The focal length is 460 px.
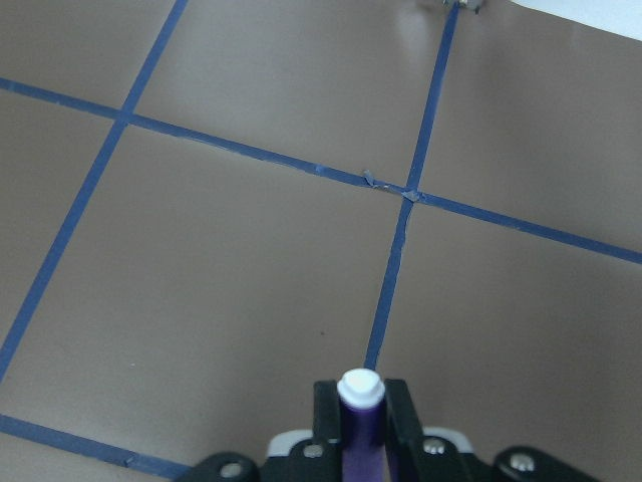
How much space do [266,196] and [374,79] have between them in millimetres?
145

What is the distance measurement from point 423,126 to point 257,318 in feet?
0.693

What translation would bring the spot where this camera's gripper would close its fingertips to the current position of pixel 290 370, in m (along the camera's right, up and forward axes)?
(-0.036, -0.031, 0.160)

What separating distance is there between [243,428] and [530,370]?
0.677 feet

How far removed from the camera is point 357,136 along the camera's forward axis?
0.385 metres

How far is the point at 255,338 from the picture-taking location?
12.83 inches

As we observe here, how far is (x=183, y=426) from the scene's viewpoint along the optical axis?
30.4 centimetres

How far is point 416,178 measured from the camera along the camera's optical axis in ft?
1.236

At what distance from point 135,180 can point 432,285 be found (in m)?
0.240

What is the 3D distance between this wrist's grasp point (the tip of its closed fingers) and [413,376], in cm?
17.7

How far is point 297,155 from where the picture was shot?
1.229 ft

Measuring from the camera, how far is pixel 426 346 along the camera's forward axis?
334 millimetres

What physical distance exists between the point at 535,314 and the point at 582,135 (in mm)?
171

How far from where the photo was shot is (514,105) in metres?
0.408

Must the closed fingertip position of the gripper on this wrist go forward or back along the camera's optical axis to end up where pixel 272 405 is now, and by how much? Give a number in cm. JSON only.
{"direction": "forward", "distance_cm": 15.2}

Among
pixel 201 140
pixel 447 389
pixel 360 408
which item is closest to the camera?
pixel 360 408

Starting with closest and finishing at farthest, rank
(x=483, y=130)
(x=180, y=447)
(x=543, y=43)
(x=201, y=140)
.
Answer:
(x=180, y=447)
(x=201, y=140)
(x=483, y=130)
(x=543, y=43)

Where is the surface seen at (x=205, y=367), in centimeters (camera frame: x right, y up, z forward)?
(-8.2, -8.7, 31.7)

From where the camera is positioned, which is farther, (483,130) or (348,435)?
(483,130)

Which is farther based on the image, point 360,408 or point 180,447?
point 180,447

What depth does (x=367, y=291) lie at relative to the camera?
34.3 cm

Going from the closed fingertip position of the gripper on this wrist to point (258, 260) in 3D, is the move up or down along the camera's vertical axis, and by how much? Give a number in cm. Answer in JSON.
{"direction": "up", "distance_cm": 4.3}

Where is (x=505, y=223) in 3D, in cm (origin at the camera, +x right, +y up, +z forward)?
(14.3, 1.3, 37.0)

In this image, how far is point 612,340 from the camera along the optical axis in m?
0.347

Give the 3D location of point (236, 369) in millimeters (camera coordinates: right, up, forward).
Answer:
(-61, -88, 318)

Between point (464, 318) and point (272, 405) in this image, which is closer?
point (272, 405)

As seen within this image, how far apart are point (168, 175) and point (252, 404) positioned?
183 millimetres
